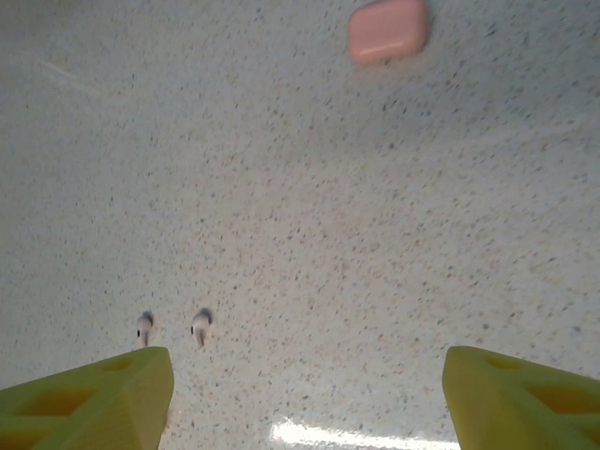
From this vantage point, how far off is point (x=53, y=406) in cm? 7.2 cm
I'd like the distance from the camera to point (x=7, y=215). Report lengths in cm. 50.8 cm
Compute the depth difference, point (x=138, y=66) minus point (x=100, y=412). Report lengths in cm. 35.0 cm
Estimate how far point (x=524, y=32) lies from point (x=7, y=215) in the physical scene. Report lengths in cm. 63.1 cm
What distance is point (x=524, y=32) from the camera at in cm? 24.7 cm
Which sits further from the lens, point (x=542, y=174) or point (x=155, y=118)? Point (x=155, y=118)
